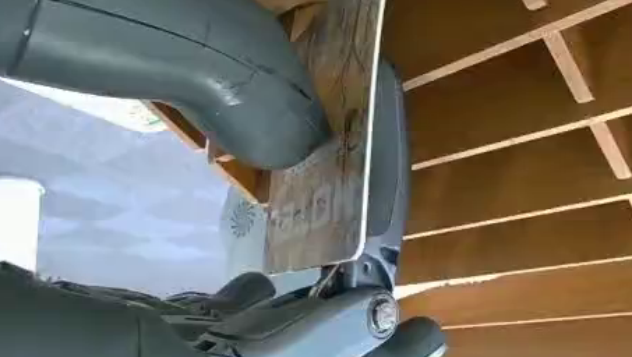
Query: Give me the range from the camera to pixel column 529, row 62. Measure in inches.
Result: 5.5 in
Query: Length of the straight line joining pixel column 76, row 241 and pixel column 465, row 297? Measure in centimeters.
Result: 377.1 cm
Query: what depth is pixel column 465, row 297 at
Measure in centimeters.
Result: 23.2 cm
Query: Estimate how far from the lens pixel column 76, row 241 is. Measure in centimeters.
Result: 366.7 cm
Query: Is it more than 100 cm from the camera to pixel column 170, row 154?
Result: Yep
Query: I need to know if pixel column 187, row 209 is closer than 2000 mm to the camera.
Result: Nope
